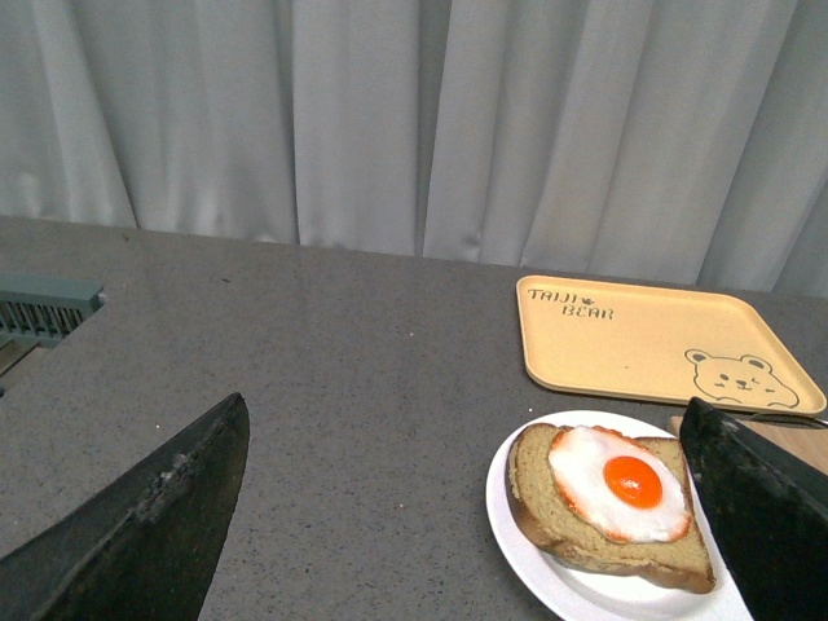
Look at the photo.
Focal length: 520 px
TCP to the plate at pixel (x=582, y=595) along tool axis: 12 cm
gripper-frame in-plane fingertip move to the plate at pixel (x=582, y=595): 10 cm to the right, 25 cm down
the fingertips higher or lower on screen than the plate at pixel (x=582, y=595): higher
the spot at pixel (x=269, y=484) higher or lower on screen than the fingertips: lower
